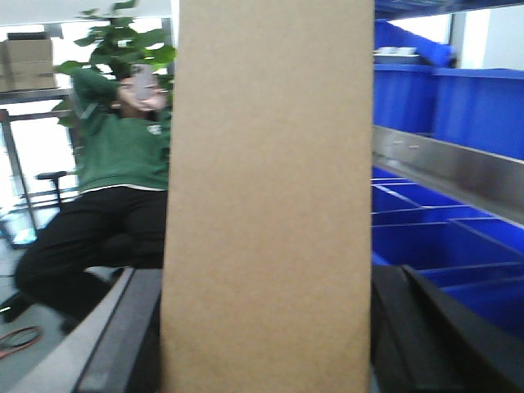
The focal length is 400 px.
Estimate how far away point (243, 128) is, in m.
0.091
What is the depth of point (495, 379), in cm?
6.3
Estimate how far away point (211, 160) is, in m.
0.091
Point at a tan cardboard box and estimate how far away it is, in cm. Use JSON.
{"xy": [270, 164], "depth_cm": 9.1}
